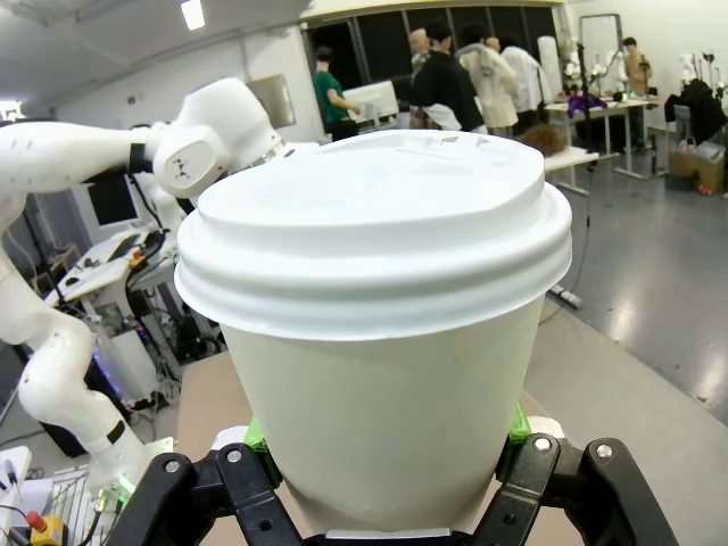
Comparing the surface at (83,90) and the surface at (670,106), the more distant object is the surface at (83,90).
From the surface at (593,360) to the surface at (671,394) it is 1.5 ft.
The surface at (83,90) lies at a distance from the surface at (291,26) of about 11.1 ft.
In camera coordinates, the surface at (291,26) has a depth of 18.4 ft.
From the lens, the surface at (643,463) is about 4.0 ft away.
Between the surface at (96,448) and the surface at (593,360), the greater distance from the camera belongs to the surface at (593,360).
The surface at (643,463) and the surface at (96,448) are 5.7 ft apart.
Relative to the camera, the surface at (671,394) sits at a depth of 4.7 ft.
